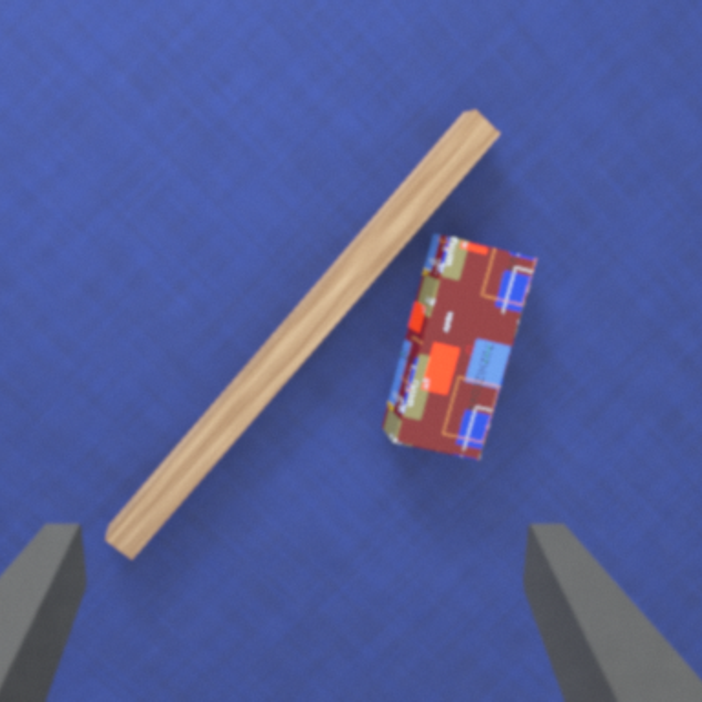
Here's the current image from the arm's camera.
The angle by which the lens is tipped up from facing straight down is 15 deg.
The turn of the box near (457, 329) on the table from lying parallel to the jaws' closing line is 76 deg.
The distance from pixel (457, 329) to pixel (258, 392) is 0.099 m.
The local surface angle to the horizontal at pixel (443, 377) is 0 deg.
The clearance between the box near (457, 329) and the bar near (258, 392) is 0.012 m.
